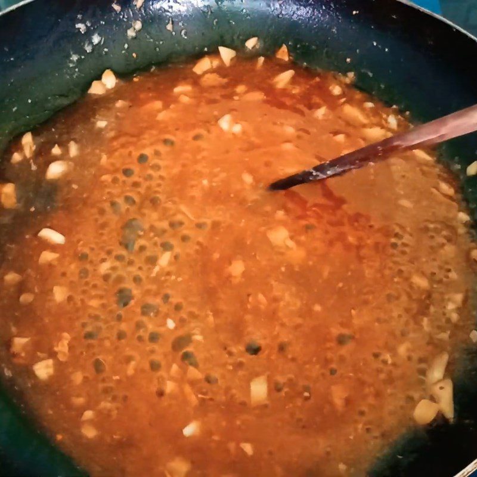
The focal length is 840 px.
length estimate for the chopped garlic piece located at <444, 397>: 0.016 metres.
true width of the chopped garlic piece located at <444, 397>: 0.007 metres.
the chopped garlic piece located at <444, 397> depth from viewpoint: 0.332 metres.
